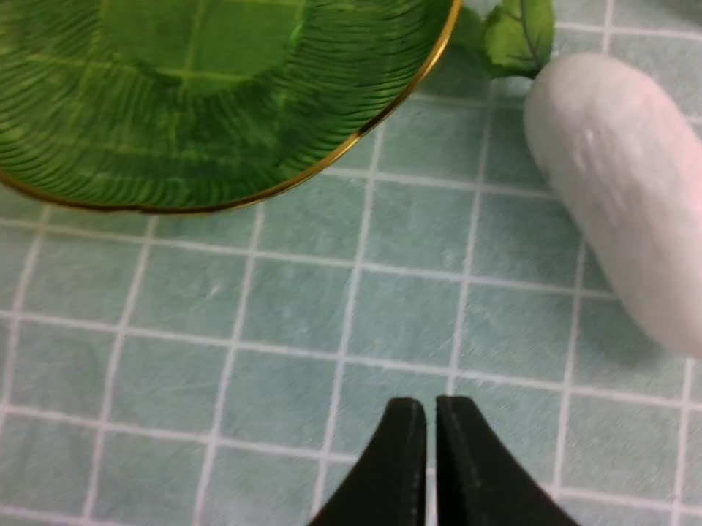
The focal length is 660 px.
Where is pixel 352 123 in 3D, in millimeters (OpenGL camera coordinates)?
(1, 60, -286)

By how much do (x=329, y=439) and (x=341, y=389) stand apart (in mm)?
21

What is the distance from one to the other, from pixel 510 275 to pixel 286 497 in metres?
0.13

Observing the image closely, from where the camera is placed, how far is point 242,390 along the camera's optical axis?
0.29 meters

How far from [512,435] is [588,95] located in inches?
5.47

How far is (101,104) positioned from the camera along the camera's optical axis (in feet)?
1.07

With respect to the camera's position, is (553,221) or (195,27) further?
(195,27)

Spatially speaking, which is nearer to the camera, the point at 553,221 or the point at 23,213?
the point at 553,221

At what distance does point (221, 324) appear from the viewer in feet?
0.98

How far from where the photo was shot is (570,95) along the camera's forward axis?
0.25 m

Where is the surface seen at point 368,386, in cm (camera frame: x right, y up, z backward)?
(0.7, -5.3, -28.3)

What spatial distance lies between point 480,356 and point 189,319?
128mm

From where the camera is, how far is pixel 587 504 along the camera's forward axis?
262 millimetres

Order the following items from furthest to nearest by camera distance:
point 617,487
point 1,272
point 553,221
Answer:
point 1,272 → point 553,221 → point 617,487

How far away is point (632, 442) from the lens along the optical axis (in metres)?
0.26

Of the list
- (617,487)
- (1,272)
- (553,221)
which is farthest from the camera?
(1,272)

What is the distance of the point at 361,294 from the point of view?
0.958 ft

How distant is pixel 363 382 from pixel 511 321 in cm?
6.9

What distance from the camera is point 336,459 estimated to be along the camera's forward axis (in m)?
0.28

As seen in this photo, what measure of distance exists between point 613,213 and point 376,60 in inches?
5.16

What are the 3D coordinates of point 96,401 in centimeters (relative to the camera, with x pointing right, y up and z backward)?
(-10.8, -6.0, -29.5)

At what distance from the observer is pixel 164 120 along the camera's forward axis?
321 mm
